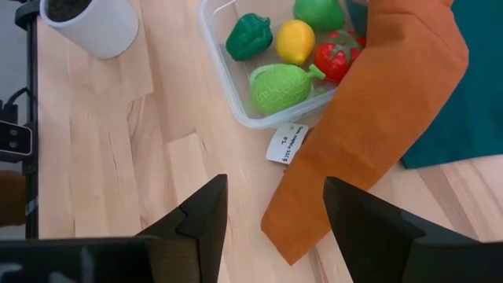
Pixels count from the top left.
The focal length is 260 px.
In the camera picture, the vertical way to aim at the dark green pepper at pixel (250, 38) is up.
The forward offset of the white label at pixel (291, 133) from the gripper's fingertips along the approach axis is 169 millimeters.
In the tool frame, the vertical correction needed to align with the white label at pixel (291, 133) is 31 millimeters down.
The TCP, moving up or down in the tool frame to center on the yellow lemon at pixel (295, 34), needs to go 70 millimeters up.
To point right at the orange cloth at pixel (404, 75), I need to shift 109 millimeters right and 36 millimeters up.
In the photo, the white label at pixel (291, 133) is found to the right of the gripper.
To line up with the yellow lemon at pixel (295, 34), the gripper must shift right.
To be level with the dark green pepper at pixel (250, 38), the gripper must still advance 209 millimeters.
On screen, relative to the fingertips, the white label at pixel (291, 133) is higher.
